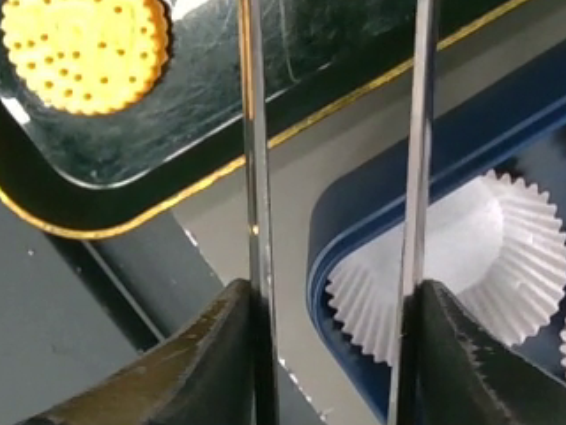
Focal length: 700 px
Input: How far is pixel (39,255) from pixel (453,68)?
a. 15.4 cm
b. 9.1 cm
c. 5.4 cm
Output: a
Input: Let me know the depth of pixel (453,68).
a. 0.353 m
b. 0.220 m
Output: b
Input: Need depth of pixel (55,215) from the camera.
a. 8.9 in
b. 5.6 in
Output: a
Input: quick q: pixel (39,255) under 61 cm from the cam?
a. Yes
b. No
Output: a
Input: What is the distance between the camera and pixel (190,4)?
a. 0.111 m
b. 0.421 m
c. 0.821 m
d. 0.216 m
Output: d
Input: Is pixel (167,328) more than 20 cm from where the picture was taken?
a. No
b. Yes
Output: b
